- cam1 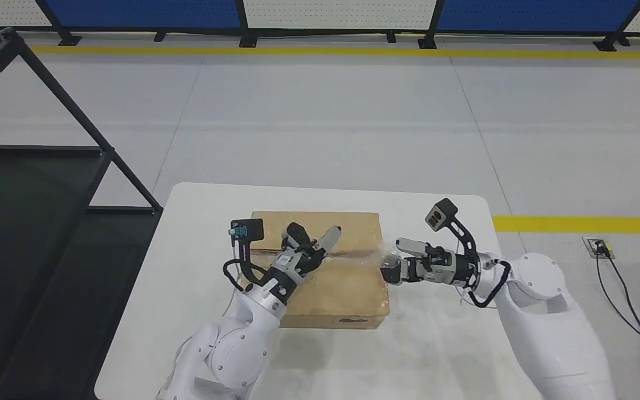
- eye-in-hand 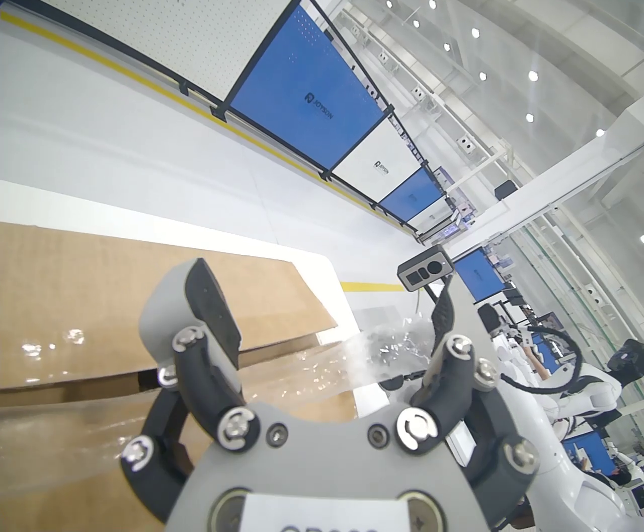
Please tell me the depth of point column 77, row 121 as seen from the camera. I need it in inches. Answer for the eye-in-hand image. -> 42.7 inches
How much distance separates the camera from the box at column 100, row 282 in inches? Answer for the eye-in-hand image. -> 6.0 inches
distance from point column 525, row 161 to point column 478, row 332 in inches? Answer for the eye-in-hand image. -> 262.5 inches
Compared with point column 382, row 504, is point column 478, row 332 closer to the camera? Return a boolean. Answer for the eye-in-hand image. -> False
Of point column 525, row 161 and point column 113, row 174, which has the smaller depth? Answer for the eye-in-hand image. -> Point column 113, row 174
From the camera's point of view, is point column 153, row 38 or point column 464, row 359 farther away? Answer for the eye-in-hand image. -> Point column 153, row 38
